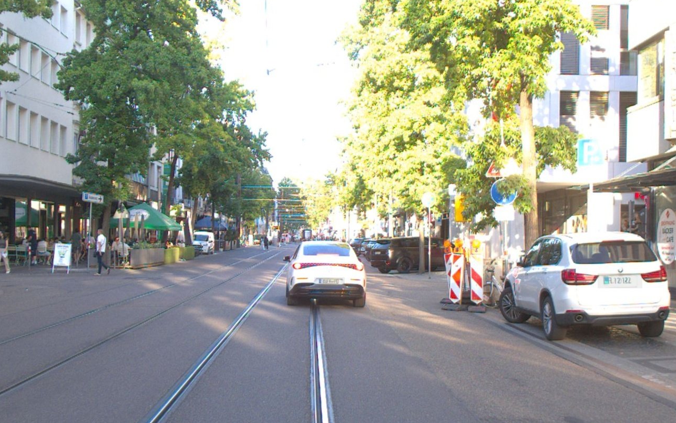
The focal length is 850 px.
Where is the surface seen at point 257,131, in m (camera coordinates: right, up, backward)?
(-6.76, 6.40, -71.44)

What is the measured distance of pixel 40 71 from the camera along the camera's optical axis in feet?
141

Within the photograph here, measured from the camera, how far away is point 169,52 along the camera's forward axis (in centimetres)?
3635

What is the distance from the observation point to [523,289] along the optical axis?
16.3m

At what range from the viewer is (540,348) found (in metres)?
12.9

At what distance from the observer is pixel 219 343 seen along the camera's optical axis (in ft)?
39.8

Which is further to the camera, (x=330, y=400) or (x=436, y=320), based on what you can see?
(x=436, y=320)

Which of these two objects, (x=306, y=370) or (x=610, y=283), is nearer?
(x=306, y=370)

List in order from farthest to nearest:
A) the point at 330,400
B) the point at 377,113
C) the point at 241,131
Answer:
the point at 241,131, the point at 377,113, the point at 330,400

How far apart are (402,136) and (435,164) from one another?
10.9 feet

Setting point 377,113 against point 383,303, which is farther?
point 377,113

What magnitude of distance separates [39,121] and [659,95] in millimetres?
31228

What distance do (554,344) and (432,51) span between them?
10599 millimetres

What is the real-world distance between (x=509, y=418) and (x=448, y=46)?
1685cm

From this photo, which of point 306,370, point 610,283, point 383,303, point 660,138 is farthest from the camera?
point 660,138

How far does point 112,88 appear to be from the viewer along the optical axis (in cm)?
3778

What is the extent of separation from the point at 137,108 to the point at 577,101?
21.4m

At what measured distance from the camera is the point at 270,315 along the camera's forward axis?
16939mm

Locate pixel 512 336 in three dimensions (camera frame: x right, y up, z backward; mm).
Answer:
(2952, -2025, -14357)

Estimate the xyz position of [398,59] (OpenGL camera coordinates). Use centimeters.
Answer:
(273, 653, -3869)

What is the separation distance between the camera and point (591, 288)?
44.8 feet

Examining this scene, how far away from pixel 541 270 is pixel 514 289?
2.07 meters

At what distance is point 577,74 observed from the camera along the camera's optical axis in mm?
35928
